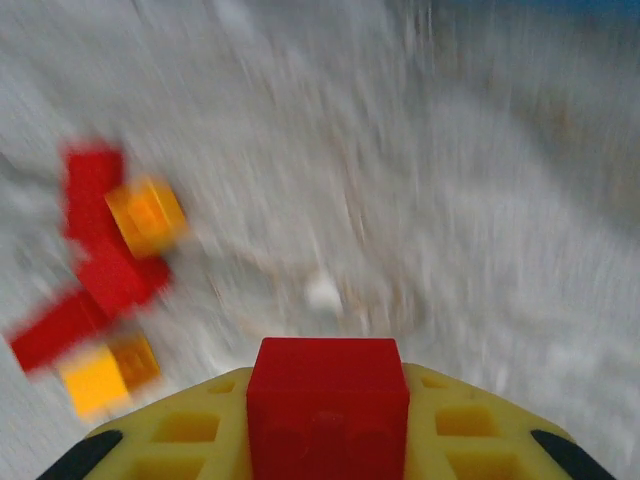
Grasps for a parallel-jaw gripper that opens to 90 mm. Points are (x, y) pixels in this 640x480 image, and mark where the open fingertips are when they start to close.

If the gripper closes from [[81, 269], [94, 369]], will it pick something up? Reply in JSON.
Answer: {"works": false, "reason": "finger_hits_object"}

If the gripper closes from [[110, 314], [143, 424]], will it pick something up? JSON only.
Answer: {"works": true}

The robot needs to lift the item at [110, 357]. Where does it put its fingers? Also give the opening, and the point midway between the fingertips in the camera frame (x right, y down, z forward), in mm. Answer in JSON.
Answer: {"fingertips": [[108, 336], [139, 407]], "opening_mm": 49, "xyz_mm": [-126, 83, 247]}

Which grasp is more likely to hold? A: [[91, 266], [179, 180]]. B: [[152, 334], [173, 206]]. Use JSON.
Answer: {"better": "A", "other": "finger_hits_object"}

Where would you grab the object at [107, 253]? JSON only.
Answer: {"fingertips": [[66, 250], [179, 270]]}

